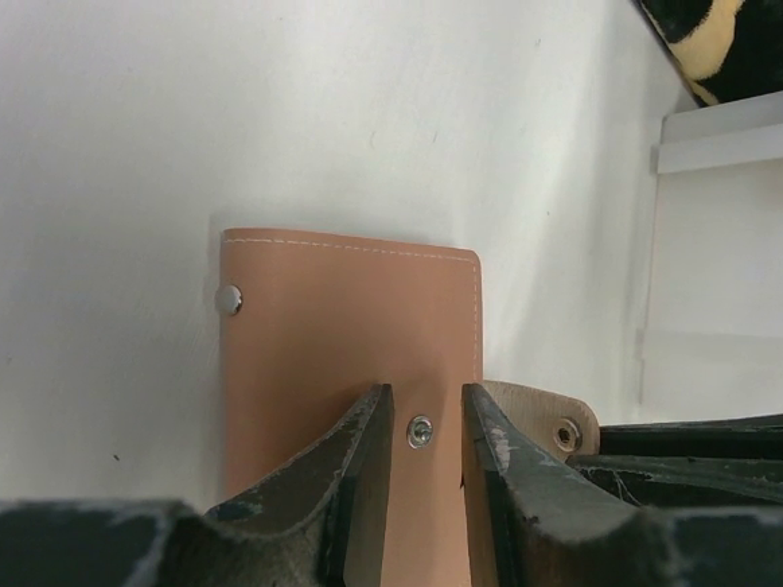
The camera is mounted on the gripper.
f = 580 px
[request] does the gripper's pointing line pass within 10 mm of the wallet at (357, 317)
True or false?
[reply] false
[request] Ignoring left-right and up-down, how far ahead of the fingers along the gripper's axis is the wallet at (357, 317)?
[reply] 12 mm
